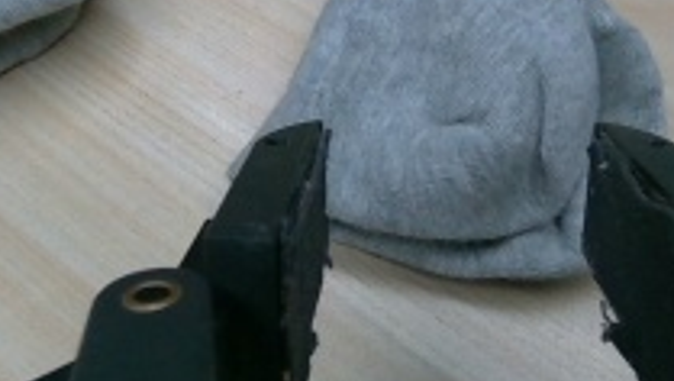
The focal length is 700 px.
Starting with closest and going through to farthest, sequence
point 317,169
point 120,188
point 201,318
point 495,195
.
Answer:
point 201,318
point 317,169
point 495,195
point 120,188

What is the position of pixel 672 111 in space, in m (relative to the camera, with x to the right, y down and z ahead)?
(0.084, -0.020, 0.168)

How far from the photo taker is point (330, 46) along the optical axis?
154 millimetres

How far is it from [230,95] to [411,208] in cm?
6.0

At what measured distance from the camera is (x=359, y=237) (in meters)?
0.15

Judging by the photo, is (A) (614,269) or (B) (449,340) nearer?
(A) (614,269)

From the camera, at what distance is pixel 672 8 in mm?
187

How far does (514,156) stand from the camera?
12.9 cm

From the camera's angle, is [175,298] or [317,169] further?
[317,169]

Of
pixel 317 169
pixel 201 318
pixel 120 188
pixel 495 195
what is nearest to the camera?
pixel 201 318

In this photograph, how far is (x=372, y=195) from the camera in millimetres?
139

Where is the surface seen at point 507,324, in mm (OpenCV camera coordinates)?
(35, 27, 141)

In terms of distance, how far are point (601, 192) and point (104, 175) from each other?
11.3 cm

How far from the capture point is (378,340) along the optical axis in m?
0.14

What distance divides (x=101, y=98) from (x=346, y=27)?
63 mm

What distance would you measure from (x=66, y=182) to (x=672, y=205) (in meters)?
0.13

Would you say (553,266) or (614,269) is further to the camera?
(553,266)

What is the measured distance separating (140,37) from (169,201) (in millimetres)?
51

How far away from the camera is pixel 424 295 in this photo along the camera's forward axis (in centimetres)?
14.5

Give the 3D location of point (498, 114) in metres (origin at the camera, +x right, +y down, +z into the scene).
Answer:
(0.031, -0.014, 0.131)

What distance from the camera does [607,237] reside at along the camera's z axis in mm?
84

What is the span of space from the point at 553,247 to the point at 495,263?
0.48 inches

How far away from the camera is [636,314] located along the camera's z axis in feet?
0.26
